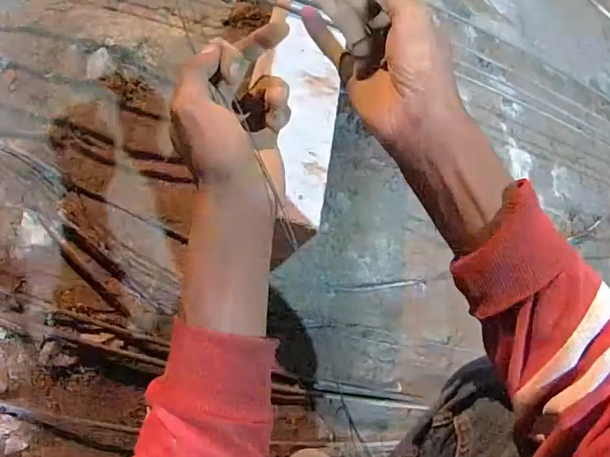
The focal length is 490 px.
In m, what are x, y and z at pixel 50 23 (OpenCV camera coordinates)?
(-0.459, -0.357, 0.732)

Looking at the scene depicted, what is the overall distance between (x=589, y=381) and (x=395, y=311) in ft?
1.809

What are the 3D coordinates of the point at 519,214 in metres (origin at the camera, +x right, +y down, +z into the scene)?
(0.134, -0.006, 0.285)

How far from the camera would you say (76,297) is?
2.007ft

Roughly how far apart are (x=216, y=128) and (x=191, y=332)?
0.135 meters

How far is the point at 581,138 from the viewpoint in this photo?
1327 mm

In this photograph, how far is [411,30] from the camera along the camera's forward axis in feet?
0.922

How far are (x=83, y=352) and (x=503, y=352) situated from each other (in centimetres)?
51.6

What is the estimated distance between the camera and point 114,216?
684 millimetres

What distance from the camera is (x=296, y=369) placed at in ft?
2.283

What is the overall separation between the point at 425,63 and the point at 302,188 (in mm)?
303

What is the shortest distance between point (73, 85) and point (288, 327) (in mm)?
518

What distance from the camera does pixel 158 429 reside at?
0.311 meters

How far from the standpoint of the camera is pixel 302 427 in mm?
660

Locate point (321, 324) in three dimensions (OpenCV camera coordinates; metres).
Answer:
(0.025, 0.149, 0.745)

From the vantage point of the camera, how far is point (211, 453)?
0.996ft

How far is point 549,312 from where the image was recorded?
0.914ft
